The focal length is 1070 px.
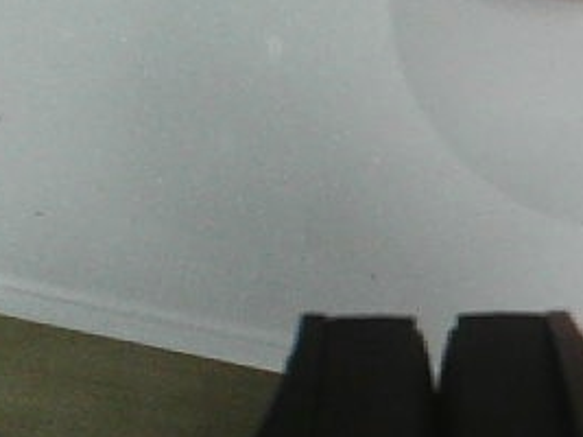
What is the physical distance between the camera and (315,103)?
0.965 feet

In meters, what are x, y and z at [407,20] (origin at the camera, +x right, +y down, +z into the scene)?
(0.032, -0.056, 0.296)

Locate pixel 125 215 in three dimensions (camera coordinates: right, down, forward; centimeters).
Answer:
(-4.3, -0.1, 29.3)

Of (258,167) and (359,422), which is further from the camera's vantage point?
(258,167)

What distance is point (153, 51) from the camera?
0.301 meters

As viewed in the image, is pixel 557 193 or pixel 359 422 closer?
pixel 359 422

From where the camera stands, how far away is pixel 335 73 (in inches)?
11.63

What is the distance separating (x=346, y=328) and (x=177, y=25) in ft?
0.694

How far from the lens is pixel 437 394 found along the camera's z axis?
0.102 metres

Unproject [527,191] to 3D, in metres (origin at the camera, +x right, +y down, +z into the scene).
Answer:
(0.063, -0.007, 0.284)

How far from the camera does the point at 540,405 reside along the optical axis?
0.094 m

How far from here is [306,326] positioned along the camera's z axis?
0.105 meters

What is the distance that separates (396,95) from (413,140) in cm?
1.4

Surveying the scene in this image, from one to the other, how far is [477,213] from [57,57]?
123 mm

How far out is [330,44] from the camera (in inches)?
11.70

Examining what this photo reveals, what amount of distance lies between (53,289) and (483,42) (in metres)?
0.132

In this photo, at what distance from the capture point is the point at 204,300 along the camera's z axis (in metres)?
0.286

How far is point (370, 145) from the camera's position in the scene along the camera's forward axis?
291 mm

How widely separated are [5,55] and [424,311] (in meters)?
0.135

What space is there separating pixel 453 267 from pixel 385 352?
18.5 centimetres
